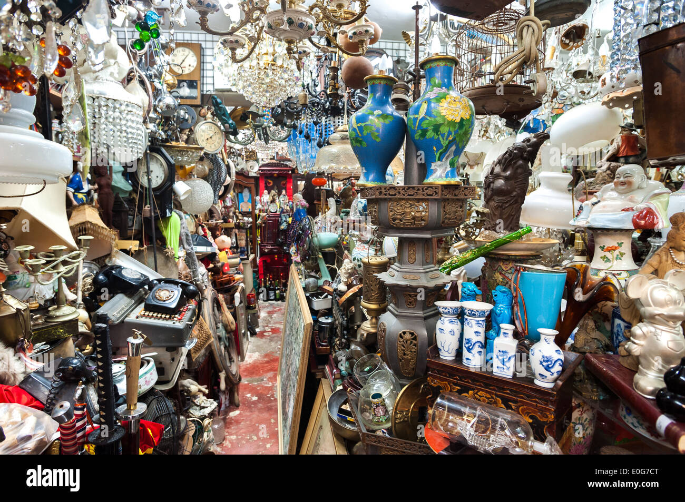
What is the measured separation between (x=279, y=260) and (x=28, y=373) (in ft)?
25.5

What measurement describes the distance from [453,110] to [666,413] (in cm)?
100

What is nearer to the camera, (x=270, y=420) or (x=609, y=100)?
(x=609, y=100)

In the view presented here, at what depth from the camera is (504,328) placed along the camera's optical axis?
104cm

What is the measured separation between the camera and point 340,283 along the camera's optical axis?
2777mm

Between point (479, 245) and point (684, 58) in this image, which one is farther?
point (479, 245)

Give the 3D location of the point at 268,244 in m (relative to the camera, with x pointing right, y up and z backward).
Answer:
(-1.85, 0.16, -8.88)

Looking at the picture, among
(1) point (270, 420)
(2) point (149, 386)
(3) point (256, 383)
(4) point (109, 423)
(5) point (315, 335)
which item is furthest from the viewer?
(3) point (256, 383)

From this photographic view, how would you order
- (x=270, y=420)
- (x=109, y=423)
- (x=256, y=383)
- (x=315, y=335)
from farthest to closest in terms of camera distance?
(x=256, y=383)
(x=270, y=420)
(x=315, y=335)
(x=109, y=423)

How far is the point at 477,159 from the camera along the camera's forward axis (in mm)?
3039

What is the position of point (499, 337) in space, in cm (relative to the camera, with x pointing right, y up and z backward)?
(46, -26, -104)

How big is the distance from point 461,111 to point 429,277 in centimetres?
63

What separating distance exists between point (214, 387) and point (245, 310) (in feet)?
6.87

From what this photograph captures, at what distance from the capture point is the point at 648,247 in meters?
1.52

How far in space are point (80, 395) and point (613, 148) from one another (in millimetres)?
2432

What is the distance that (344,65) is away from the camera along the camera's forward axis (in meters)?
2.34

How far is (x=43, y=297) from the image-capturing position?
1578 mm

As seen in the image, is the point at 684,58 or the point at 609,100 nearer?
the point at 684,58

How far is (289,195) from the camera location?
9844 millimetres

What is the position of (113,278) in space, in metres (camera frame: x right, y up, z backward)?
(-1.48, -0.18, -2.29)

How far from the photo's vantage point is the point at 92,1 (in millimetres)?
888

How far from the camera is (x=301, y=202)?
249 inches
